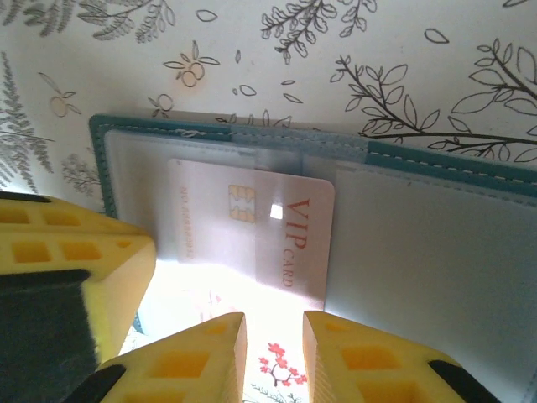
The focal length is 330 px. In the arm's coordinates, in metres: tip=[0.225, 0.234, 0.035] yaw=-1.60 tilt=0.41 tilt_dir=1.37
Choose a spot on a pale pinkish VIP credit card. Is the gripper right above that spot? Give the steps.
Pale pinkish VIP credit card: at (260, 224)
Where the gripper would land: (292, 296)
Gap right in the image ≈ -0.011 m
Gap up in the image ≈ 0.024 m
Image right, in the arm's axes = (cos(yaw), sin(yaw)) = (cos(-1.60), sin(-1.60)) = (-0.029, -1.000)
Image up, in the arm's axes = (-sin(yaw), cos(yaw)) = (1.000, -0.029)
Move = gap right * image right + gap up * image up = -0.011 * (-0.029, -1.000) + 0.024 * (1.000, -0.029) = (0.024, 0.010) m
New position = tip + move = (0.225, 0.234) + (0.024, 0.010) = (0.249, 0.244) m
Distance to move = sqrt(0.024^2 + 0.010^2) = 0.026 m
Lined up (within 0.02 m)? 0.026 >= 0.02, so no
